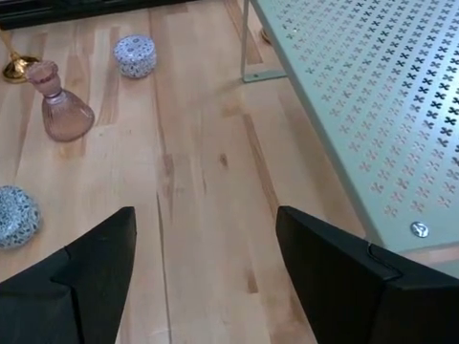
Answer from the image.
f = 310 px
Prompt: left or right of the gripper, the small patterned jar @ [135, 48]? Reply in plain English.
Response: Aligning the TCP with the small patterned jar @ [135, 48] requires a shift to the left.

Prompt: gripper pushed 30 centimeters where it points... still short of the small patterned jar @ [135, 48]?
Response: yes

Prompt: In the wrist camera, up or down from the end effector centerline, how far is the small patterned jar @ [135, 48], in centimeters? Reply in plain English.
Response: Looking through the wrist camera, the vertical separation between the gripper's forward line and the small patterned jar @ [135, 48] is 6.6 centimeters up.

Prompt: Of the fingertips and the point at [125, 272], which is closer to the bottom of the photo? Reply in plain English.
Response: The point at [125, 272] is nearer the bottom of the photo than the fingertips.

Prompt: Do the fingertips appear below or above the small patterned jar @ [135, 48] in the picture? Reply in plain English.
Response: The fingertips appear below the small patterned jar @ [135, 48] in the picture.

